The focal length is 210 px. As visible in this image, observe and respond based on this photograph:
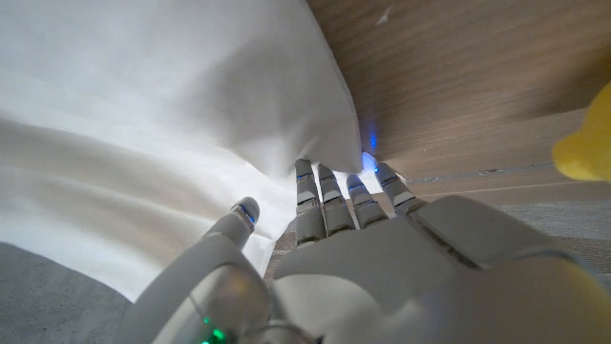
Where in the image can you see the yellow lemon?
(584, 143)

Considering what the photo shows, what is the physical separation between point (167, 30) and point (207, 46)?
0.014 m

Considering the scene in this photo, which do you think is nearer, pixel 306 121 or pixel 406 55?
pixel 406 55

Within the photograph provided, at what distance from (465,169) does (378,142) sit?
126 mm

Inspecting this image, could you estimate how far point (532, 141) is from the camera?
16.1cm

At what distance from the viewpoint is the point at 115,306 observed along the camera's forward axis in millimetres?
771

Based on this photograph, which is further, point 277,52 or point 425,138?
point 425,138

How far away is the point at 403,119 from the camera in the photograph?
13.4 cm

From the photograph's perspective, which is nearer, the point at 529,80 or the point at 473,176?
the point at 529,80

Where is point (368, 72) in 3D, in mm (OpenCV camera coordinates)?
(31, -44, 97)

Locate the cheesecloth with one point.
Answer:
[173, 115]

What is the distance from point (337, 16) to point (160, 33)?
6.5cm

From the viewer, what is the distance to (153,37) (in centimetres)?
8.0

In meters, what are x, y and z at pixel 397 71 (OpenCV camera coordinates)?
(0.044, -0.044, 0.096)

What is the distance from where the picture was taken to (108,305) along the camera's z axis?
755 millimetres

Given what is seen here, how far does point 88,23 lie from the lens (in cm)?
7.9

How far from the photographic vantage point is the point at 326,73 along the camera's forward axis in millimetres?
96

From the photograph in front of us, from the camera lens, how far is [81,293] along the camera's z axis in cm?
70.5
